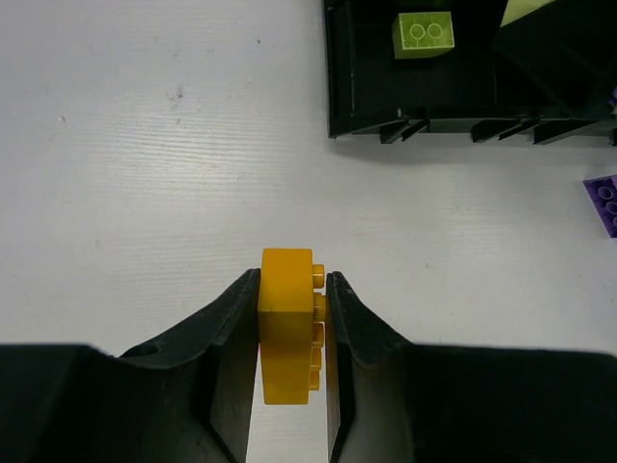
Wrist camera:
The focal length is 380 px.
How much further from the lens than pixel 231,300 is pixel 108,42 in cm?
Approximately 20.8 cm.

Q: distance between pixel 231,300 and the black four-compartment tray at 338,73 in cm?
Approximately 24.9 cm.

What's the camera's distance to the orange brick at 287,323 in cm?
Around 12.9 cm.

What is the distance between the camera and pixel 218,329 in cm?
8.8 cm or so.

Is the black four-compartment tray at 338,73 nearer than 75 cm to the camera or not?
yes

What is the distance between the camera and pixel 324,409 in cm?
33.0 cm.

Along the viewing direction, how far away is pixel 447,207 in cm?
Estimated at 35.2 cm.

